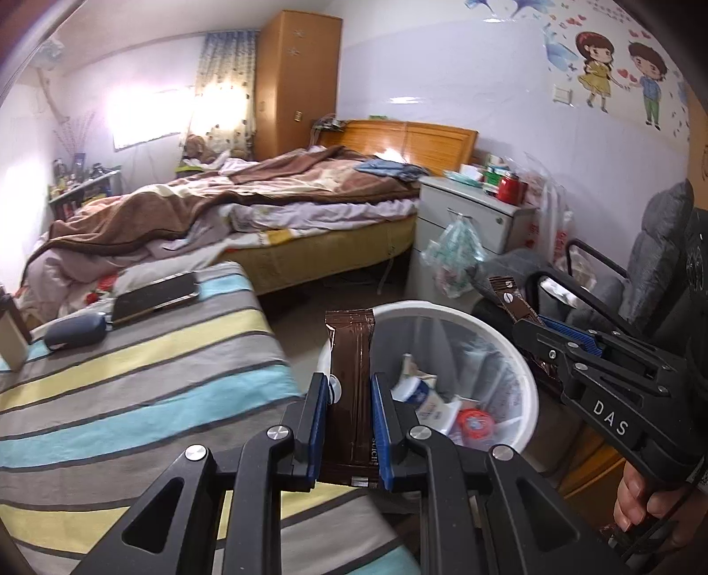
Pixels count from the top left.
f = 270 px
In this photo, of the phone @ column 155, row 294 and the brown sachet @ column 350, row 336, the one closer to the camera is the brown sachet.
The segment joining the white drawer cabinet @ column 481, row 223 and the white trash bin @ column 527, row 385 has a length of 68.6 cm.
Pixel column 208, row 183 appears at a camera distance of 130.1 cm.
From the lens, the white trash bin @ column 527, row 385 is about 24.8 cm away.
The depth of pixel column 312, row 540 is 13.5 cm.
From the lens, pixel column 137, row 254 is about 64.7 cm away.
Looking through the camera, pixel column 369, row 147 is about 158.6 cm away.
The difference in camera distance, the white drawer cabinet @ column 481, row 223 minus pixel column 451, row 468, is 72.2 cm.
